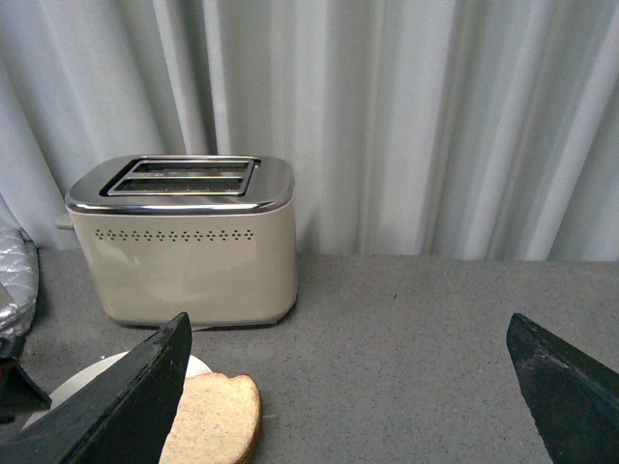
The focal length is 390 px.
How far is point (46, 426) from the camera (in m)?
0.062
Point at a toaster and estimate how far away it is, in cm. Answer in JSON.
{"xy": [190, 234], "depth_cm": 40.4}
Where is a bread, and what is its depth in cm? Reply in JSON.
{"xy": [218, 420], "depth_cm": 34.5}
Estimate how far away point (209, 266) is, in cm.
42.6
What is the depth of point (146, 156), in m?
0.504
